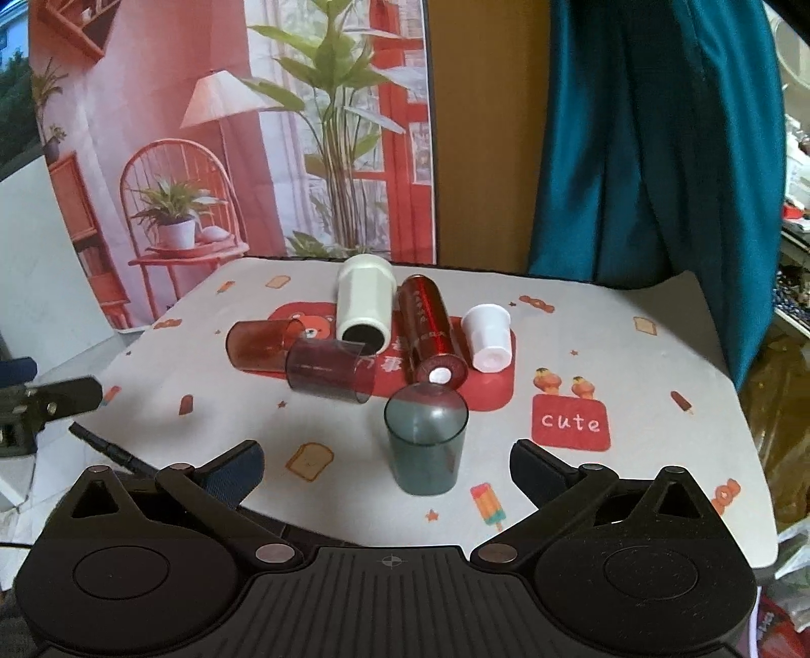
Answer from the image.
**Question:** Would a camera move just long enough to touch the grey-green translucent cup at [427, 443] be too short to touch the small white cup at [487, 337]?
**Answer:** Yes

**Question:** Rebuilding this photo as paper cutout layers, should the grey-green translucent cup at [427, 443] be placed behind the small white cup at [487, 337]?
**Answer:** No

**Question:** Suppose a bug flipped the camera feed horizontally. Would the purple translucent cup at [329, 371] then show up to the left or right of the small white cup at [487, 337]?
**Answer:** Right

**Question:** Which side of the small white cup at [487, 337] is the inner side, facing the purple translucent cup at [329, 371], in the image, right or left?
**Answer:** Left

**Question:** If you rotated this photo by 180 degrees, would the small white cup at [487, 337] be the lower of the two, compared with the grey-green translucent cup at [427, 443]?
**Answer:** Yes

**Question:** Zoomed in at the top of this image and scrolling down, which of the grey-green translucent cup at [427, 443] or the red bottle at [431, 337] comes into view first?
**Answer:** The red bottle

